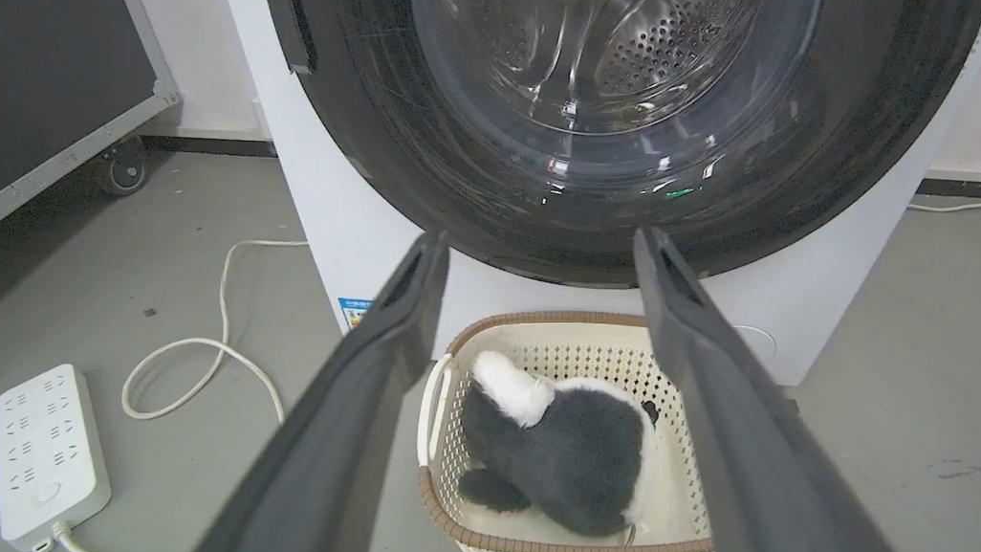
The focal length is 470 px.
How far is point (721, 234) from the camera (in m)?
0.41
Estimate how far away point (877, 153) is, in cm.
35.0
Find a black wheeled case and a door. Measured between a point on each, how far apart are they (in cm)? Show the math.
Black wheeled case: at (41, 28), depth ~ 74.3 cm
Door: at (864, 75), depth ~ 32.7 cm
Difference across the image ~ 111.4 cm
Depth difference = 74.3 - 32.7 = 41.6 cm
Straight-line distance = sqrt(difference across the image**2 + depth difference**2) = sqrt(111.4**2 + 41.6**2) = 118.9 cm
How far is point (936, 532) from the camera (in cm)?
49.9
